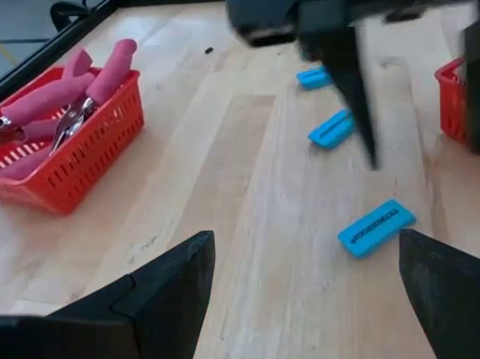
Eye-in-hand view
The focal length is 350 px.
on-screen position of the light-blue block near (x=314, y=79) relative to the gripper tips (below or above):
above
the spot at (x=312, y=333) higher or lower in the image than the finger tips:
lower
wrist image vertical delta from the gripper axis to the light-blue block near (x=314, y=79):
32 millimetres up
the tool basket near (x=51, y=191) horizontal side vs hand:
left
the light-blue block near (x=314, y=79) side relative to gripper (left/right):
right
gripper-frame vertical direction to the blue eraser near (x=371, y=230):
down
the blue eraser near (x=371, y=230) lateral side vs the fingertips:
right
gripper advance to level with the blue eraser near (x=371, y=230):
109 millimetres
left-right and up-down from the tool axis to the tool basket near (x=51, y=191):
179 millimetres left, then 43 millimetres down
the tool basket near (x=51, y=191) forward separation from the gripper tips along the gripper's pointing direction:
149 millimetres
